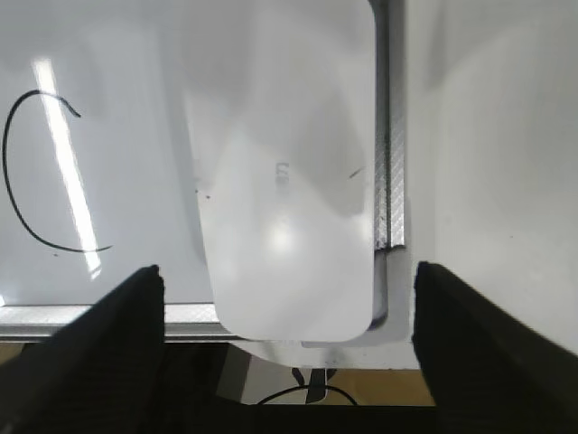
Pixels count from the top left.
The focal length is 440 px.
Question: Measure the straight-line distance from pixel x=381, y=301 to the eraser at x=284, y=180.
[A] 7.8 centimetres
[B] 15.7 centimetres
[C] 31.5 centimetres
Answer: A

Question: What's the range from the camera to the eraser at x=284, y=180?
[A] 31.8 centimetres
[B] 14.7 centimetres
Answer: B

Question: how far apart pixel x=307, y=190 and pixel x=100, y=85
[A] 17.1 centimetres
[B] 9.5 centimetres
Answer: B

